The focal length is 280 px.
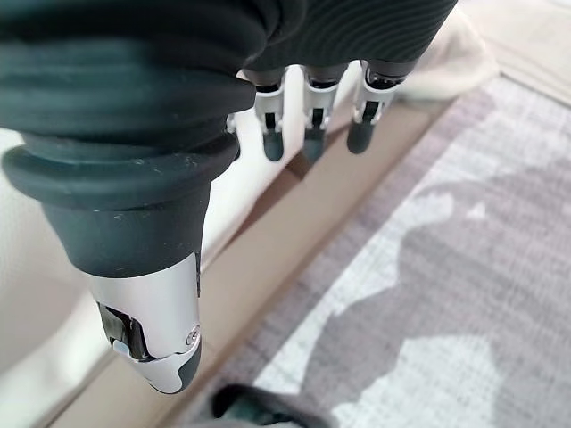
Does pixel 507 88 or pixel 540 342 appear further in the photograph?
pixel 507 88

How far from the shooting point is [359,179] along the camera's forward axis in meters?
0.404

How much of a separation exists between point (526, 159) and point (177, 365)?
89.9cm

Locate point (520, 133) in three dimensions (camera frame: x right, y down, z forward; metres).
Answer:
(0.622, -0.238, 0.704)

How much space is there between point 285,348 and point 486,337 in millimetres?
368

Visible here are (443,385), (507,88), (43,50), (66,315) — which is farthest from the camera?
(507,88)

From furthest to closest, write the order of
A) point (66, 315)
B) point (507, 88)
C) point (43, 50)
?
point (507, 88) > point (66, 315) > point (43, 50)

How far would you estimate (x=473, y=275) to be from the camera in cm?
57.1

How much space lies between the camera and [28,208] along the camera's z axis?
20.5 cm

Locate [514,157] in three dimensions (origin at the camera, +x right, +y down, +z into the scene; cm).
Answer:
(58.1, -17.0, 67.7)

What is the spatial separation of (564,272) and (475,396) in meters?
0.329

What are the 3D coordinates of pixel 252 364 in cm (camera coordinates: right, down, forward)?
(-3.5, 24.6, 51.0)

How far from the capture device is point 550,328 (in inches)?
20.31

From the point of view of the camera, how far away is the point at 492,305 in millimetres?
543

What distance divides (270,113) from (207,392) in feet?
1.632

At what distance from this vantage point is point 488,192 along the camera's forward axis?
0.645 metres

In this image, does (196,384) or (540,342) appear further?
(540,342)

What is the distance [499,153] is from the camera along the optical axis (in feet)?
2.230

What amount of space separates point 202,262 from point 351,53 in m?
0.264

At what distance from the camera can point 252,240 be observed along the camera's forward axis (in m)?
0.349

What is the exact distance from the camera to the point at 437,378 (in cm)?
49.1

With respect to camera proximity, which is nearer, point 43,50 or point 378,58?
point 43,50

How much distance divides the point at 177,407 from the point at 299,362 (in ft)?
0.852
